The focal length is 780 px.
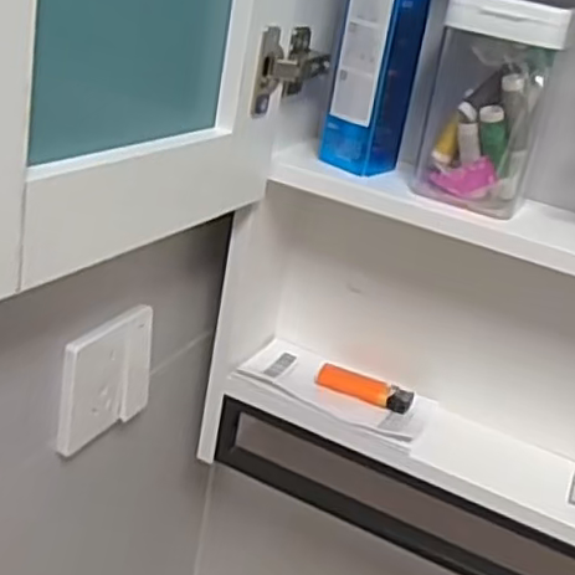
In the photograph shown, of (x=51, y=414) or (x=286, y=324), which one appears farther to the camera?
(x=286, y=324)

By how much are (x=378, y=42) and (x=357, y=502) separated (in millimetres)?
408

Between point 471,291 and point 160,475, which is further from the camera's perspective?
point 160,475

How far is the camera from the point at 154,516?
769 millimetres

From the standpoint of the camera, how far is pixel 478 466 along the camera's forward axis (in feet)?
2.020

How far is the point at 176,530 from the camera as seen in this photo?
0.828 m

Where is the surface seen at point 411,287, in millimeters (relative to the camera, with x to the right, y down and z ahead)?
(106, -1, 662)

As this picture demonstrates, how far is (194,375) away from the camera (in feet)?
2.368

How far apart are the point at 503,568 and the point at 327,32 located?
47.7 cm

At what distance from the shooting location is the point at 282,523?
3.075 feet

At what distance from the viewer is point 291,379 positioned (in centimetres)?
67.8

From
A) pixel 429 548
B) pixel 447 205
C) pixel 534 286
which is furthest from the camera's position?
pixel 429 548

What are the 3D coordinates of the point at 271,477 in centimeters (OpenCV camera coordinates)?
(-1.3, 16.8, 72.5)

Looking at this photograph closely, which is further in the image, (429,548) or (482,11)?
(429,548)

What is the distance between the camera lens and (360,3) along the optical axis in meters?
0.543

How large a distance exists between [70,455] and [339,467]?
0.265 metres

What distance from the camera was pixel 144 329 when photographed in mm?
593

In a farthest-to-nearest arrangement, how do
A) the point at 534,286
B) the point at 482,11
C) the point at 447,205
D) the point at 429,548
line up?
1. the point at 429,548
2. the point at 534,286
3. the point at 447,205
4. the point at 482,11

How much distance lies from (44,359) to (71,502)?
159 mm

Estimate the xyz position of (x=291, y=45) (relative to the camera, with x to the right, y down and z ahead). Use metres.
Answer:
(0.003, -0.180, 0.566)

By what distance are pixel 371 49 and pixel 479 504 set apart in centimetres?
34.6

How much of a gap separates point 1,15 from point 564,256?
0.394 metres

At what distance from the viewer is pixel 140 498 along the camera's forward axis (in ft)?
2.399
